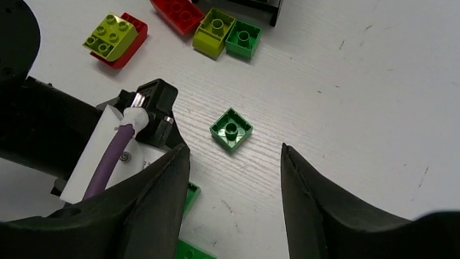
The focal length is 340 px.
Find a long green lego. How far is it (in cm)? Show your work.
Location: (212, 30)
Edges: (203, 52), (223, 13)
Size in the image = sqrt((223 - 203)^2 + (52 - 13)^2) = 44 px
Actual size ≈ 5.2 cm
Depth = focal length * actual size / size in the image = 340 * 5.2 / 44 = 40.2 cm
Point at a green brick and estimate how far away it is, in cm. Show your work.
Location: (114, 34)
Edges: (98, 55), (126, 20)
Size in the image = sqrt((126 - 98)^2 + (55 - 20)^2) = 45 px
Actual size ≈ 4.7 cm
Depth = focal length * actual size / size in the image = 340 * 4.7 / 45 = 35.5 cm
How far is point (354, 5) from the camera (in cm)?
42.1
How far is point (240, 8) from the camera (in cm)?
41.1
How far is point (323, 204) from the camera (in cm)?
8.3
